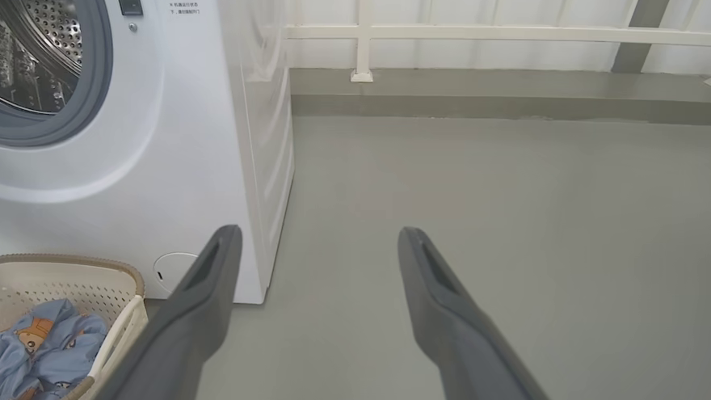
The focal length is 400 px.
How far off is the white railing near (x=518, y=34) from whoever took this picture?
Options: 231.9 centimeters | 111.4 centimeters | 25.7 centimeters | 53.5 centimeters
111.4 centimeters
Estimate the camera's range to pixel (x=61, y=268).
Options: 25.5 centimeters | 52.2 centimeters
52.2 centimeters
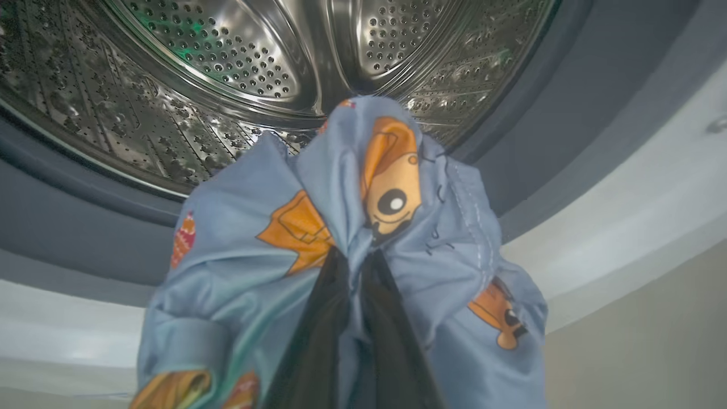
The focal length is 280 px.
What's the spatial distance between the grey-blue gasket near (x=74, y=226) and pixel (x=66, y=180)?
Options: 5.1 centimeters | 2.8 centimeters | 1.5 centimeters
2.8 centimeters
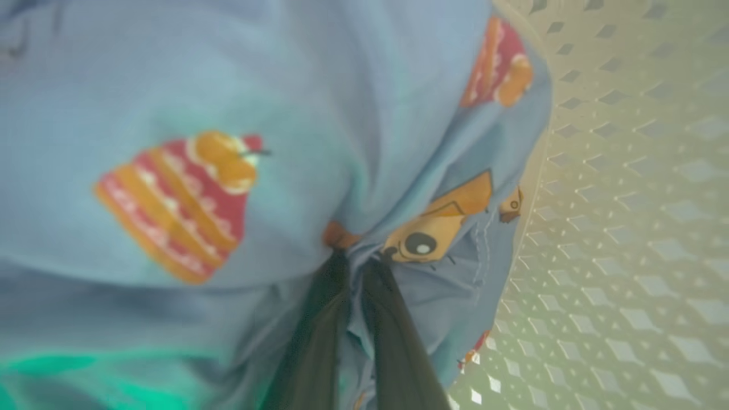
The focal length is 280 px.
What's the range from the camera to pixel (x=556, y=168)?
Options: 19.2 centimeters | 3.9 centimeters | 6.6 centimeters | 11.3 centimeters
11.3 centimeters
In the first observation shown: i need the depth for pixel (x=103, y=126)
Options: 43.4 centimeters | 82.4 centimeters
43.4 centimeters
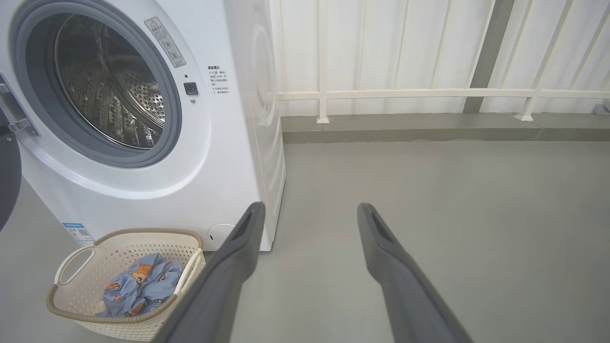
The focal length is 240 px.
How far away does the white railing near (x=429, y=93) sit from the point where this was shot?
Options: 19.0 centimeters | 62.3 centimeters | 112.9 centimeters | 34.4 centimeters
112.9 centimeters
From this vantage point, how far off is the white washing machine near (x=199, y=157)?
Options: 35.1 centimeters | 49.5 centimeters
49.5 centimeters
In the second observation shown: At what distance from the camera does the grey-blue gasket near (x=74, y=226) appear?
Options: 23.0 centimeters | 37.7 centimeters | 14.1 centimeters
14.1 centimeters
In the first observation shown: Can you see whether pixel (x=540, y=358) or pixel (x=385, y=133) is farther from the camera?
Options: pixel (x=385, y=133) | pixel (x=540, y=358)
pixel (x=385, y=133)
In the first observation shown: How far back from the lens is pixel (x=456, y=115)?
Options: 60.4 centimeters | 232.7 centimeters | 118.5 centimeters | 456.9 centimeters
118.5 centimeters
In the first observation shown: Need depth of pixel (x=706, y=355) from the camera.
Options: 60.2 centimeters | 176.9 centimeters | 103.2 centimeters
60.2 centimeters
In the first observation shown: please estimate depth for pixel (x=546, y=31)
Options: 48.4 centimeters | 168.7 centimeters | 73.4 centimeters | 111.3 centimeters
111.3 centimeters
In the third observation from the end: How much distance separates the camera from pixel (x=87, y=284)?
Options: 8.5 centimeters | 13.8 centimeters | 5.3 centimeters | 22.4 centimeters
13.8 centimeters
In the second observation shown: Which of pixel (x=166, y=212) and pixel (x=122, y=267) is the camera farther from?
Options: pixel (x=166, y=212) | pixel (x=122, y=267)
pixel (x=166, y=212)
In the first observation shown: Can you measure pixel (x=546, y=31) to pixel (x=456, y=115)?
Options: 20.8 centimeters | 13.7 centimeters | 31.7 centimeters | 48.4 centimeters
31.7 centimeters
